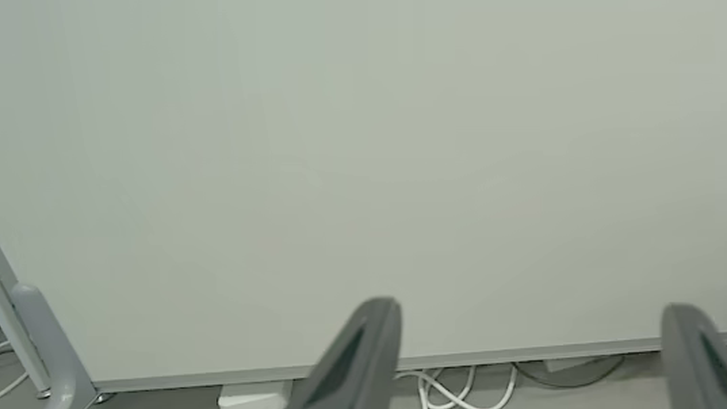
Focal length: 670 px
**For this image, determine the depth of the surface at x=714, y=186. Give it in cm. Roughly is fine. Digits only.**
68

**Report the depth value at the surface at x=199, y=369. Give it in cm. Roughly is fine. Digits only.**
98

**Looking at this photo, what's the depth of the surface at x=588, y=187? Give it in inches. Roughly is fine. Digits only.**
28

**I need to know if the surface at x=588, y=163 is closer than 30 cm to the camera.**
no

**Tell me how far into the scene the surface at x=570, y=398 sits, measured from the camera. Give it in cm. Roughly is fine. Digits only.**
83

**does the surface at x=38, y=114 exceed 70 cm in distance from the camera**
yes

